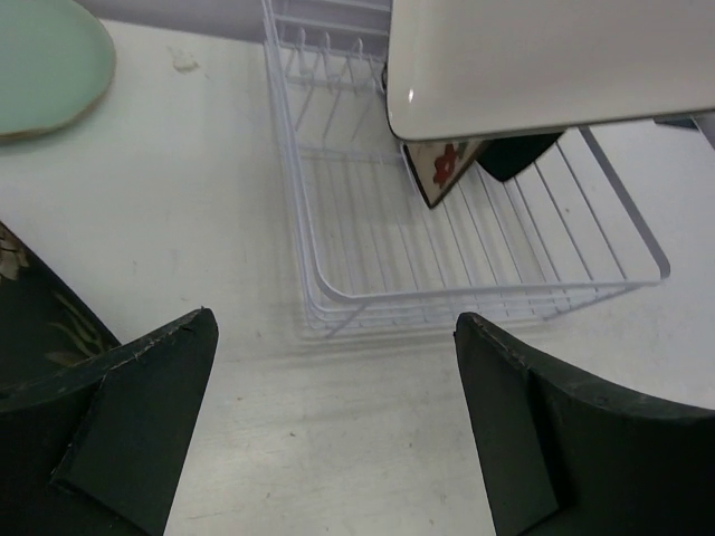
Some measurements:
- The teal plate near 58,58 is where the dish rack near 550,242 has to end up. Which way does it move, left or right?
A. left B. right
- A
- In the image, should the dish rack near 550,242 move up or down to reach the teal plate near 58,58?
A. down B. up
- B
